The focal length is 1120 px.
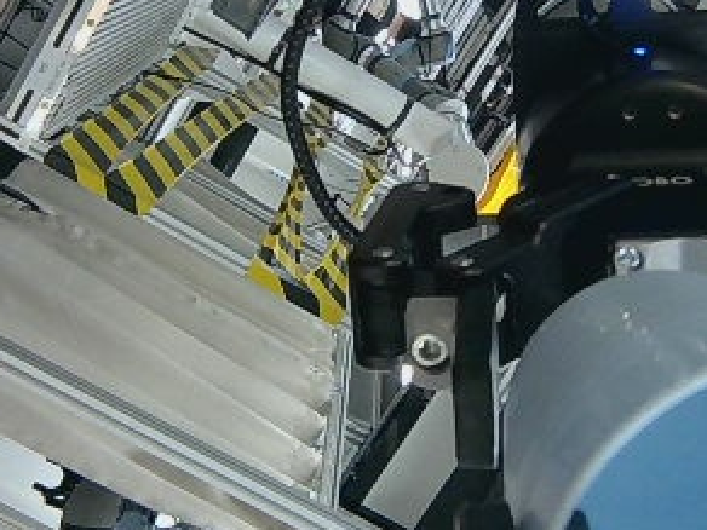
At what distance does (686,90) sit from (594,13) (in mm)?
39

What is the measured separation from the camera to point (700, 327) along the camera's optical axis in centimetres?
15.9

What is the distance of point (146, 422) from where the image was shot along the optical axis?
1.569 metres

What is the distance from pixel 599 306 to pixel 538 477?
46 mm

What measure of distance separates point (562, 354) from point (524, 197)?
0.351ft

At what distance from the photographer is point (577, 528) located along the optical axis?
150 millimetres

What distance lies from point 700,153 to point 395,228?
8.8cm

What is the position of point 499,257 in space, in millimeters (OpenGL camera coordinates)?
(32, 2, -246)

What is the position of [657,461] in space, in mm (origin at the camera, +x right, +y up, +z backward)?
(56, -36, -206)

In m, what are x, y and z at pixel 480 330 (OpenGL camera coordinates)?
(0.026, -0.014, -0.233)

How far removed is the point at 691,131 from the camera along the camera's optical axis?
0.291 m

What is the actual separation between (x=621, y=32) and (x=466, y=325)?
0.388 ft

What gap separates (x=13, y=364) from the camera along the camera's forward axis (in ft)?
5.100

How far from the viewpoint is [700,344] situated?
15.0cm

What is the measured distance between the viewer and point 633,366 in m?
0.156

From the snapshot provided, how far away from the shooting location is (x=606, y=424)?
145 millimetres

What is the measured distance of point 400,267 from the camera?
0.809ft
